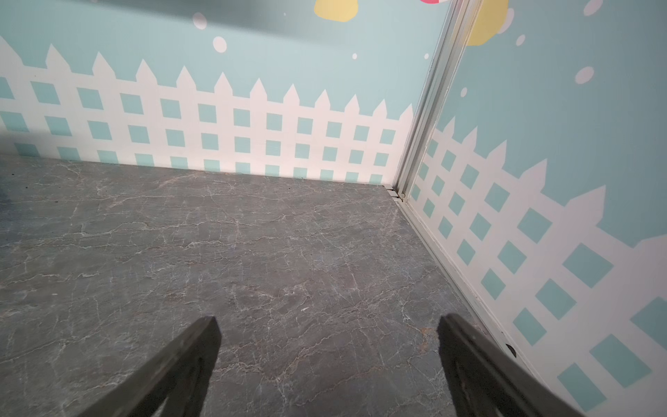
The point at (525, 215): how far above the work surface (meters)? 0.094 m
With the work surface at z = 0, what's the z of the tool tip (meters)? 0.127 m
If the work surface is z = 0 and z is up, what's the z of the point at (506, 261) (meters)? 0.031 m
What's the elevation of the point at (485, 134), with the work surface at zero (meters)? 0.157 m
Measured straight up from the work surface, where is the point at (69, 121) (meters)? 0.050 m
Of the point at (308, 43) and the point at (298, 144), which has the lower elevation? the point at (298, 144)
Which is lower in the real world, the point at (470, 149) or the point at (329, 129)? the point at (329, 129)
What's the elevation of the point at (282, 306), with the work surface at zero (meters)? 0.000 m
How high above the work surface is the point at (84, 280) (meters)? 0.000 m
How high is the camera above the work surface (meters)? 0.218 m
